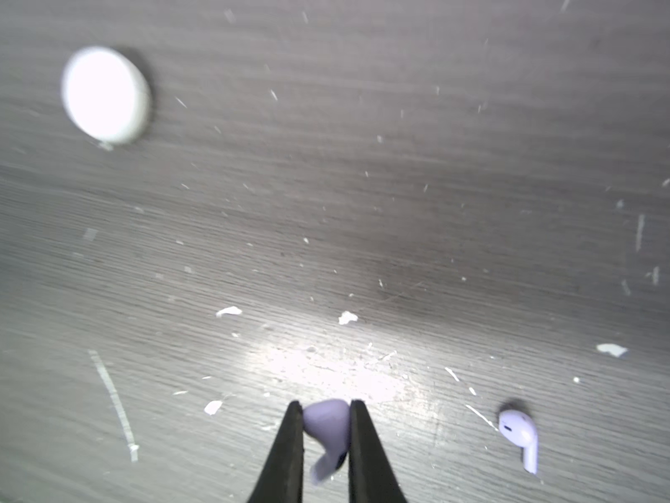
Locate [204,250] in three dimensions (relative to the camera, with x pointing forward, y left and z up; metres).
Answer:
(0.178, 0.084, 0.001)

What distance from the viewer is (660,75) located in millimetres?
143

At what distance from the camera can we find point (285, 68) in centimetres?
16.7

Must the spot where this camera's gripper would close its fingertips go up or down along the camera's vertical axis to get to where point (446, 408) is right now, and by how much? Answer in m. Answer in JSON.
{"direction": "down", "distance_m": 0.031}

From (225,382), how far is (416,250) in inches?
5.57

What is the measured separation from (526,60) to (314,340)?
0.598ft

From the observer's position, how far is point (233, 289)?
17.6cm

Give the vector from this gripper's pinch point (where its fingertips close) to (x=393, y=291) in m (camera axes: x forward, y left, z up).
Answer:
(0.068, -0.037, 0.030)

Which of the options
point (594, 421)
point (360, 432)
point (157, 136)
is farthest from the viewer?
point (157, 136)

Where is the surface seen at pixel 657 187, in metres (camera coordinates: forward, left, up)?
(0.144, -0.158, 0.029)

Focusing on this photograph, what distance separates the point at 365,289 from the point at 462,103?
0.357ft

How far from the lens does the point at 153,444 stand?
18.7 centimetres

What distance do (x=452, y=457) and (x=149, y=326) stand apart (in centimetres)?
20.2

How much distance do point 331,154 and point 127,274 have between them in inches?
6.10

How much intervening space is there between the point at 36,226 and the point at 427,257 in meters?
0.269

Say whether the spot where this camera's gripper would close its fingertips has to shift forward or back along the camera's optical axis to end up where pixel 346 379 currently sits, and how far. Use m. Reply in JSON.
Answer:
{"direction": "forward", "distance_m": 0.073}

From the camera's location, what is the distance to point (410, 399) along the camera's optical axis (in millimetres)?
162

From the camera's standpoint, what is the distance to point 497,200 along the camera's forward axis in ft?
0.503

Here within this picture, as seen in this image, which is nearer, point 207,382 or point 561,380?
point 561,380

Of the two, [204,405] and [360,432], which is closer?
[360,432]

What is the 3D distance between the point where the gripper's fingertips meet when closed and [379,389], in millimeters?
81

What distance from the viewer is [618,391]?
5.83 inches

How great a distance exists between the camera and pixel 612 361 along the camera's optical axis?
0.148m

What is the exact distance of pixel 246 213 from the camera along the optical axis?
17.3 centimetres

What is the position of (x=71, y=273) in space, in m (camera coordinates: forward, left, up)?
(0.192, 0.186, -0.014)

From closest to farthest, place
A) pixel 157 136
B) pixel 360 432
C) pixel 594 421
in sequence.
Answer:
pixel 360 432, pixel 594 421, pixel 157 136

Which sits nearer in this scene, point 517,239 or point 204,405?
point 517,239
